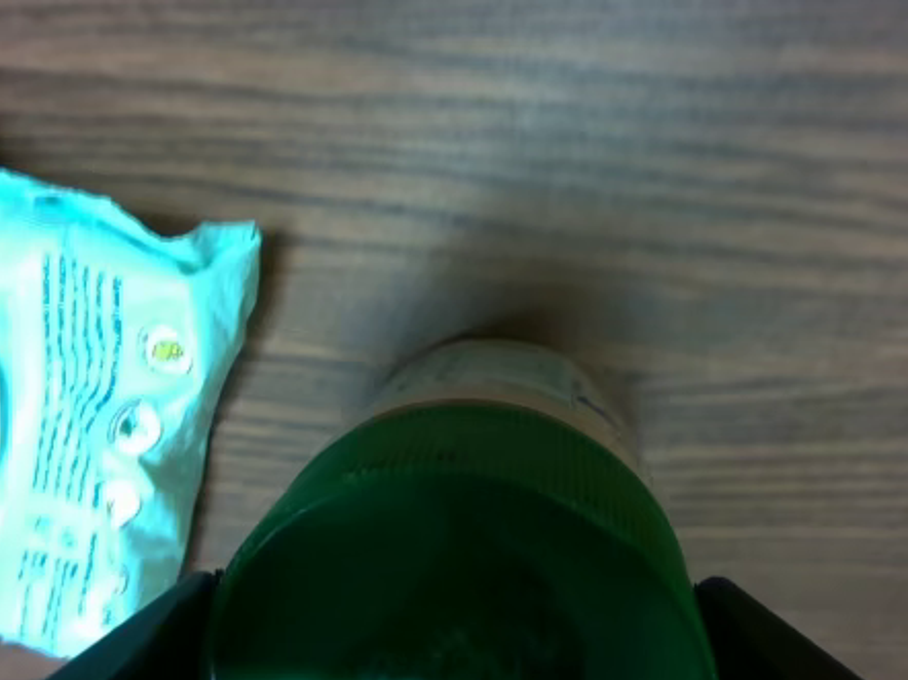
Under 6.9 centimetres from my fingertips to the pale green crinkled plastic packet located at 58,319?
nope
